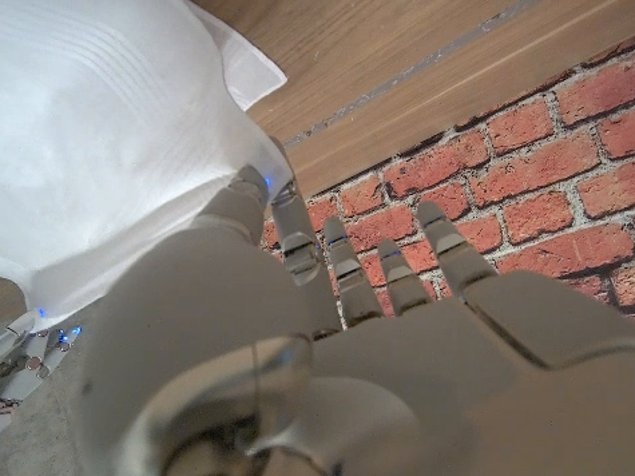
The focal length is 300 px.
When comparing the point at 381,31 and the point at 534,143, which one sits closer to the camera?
the point at 381,31

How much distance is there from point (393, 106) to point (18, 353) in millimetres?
503

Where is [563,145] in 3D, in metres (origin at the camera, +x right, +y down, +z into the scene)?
(0.391, -0.135, 0.470)

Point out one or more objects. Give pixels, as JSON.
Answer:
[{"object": "white cloth handkerchief", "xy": [60, 145]}]

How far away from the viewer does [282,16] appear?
182 mm

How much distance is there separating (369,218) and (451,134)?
0.199 metres

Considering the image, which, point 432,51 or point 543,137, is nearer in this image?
point 432,51

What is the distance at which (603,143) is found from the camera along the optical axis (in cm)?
45.1

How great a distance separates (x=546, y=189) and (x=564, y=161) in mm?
45

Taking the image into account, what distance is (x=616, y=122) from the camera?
444 mm

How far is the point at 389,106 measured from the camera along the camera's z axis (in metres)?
0.353

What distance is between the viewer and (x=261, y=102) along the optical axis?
25.4 cm

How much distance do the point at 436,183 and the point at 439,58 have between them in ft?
0.917

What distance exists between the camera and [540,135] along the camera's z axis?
48.0 cm

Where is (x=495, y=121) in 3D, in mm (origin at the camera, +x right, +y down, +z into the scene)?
(301, -181, 502)

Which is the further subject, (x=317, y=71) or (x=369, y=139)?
(x=369, y=139)

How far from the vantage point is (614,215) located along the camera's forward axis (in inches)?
17.74

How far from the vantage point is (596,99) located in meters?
0.452
